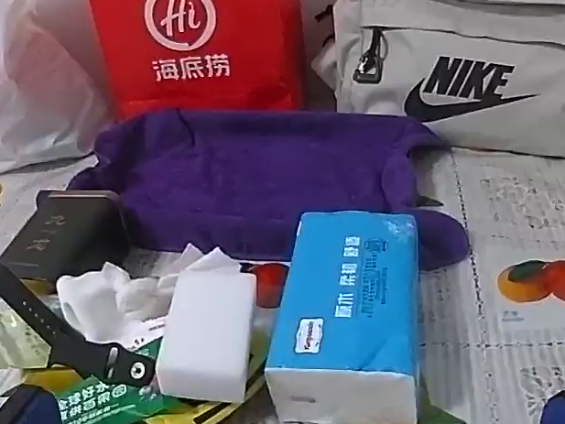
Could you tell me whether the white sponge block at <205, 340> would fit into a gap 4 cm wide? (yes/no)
no

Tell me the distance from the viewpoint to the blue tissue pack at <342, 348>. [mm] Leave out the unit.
322

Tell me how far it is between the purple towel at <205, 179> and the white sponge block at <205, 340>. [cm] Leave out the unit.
29.7

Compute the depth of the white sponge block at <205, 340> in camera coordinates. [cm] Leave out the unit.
32.4

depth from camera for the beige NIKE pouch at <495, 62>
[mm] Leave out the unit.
551

